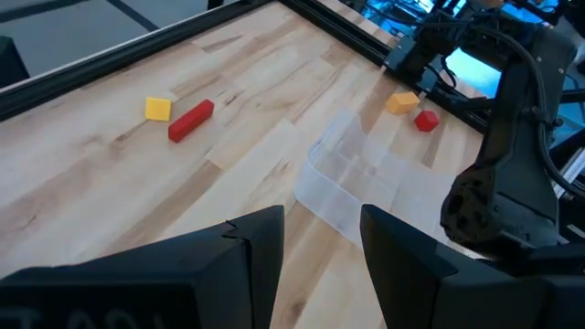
- If the image were mistakenly rotated a full 360 degrees, which side of centre would the yellow cube @ column 157, row 112 land on, right or left?
- left
- Mirror this picture across its vertical midline: is the red wedge block @ column 199, row 113 now left or right of centre?
- right
- Is a right pan the correct fix for the yellow cube @ column 157, row 112 being off-centre?
- no
